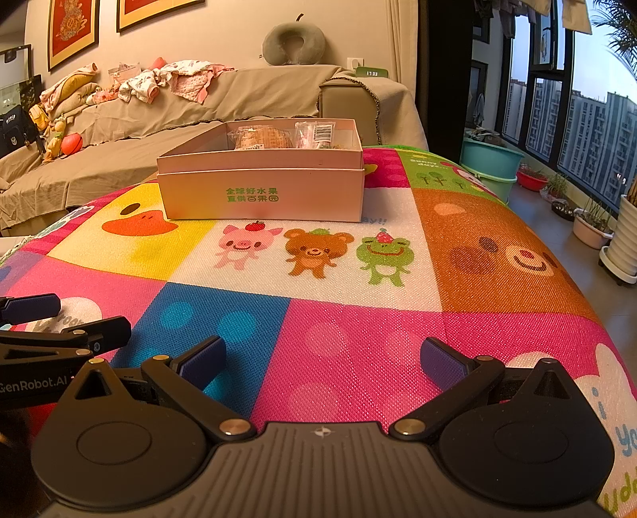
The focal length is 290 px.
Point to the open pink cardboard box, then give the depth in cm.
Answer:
[263,195], 24.6 cm

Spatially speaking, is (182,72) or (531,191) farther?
(531,191)

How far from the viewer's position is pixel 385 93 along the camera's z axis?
0.65m

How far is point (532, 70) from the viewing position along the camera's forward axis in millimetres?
1917

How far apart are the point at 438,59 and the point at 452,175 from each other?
0.86 meters

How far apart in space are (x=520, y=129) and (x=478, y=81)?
2.528 ft

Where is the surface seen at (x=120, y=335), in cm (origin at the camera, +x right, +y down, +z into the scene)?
(-10.3, 3.4, 12.2)

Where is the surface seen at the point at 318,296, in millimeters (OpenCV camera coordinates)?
(-3, 17, 181)

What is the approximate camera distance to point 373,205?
0.28 metres

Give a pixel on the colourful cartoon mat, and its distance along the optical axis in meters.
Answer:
[358,331], 0.159 meters

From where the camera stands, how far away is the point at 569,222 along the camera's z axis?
1.50 m

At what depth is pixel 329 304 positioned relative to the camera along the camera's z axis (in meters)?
0.17

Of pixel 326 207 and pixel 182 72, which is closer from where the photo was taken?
pixel 326 207

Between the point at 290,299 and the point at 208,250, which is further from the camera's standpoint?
the point at 208,250

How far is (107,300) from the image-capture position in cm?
17.2

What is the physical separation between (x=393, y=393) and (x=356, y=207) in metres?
0.16

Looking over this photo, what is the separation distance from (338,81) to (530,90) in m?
2.88

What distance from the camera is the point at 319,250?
0.22 metres

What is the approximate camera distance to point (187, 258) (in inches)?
8.40
